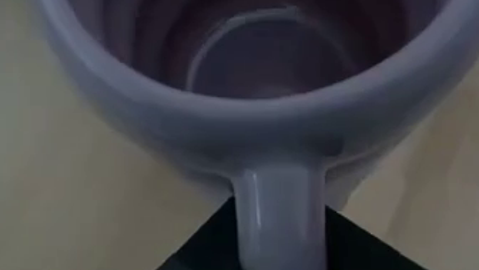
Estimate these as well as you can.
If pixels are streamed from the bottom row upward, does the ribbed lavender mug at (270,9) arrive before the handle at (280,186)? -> no
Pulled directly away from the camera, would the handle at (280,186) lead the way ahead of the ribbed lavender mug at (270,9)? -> no
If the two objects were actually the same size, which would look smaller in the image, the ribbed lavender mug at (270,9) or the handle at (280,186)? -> the ribbed lavender mug
